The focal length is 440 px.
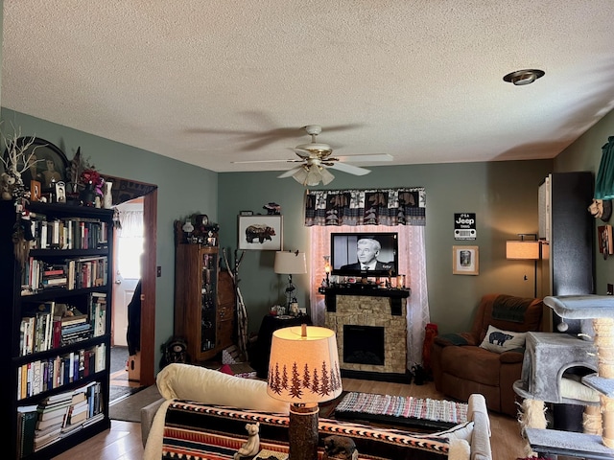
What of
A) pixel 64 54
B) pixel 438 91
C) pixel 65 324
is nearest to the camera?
pixel 64 54

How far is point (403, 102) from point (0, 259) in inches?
120

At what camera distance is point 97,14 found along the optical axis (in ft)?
6.36

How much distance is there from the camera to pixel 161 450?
215 cm

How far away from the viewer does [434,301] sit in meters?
5.54

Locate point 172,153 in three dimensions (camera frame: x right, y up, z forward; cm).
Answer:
(-155, 88, 510)

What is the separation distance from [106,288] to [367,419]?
7.99ft

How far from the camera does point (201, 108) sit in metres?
3.29

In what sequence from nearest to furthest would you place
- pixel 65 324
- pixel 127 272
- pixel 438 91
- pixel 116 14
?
1. pixel 116 14
2. pixel 438 91
3. pixel 65 324
4. pixel 127 272

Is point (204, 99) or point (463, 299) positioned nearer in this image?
point (204, 99)

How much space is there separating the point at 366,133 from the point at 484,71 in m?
1.55

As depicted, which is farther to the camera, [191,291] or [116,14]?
[191,291]

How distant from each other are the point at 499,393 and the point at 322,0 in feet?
12.5

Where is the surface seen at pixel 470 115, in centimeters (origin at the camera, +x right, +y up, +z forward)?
(127, 89, 344)

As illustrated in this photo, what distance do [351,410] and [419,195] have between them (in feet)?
10.2

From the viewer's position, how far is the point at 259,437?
1.98 meters

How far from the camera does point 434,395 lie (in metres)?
4.70

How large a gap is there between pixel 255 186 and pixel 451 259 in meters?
2.81

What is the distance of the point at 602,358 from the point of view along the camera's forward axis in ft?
8.25

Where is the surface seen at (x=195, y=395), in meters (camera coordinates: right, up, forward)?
(-0.56, -0.83, 2.23)

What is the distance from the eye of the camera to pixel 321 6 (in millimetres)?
1854

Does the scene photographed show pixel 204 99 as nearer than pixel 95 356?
Yes

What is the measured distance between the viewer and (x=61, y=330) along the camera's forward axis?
11.4 feet
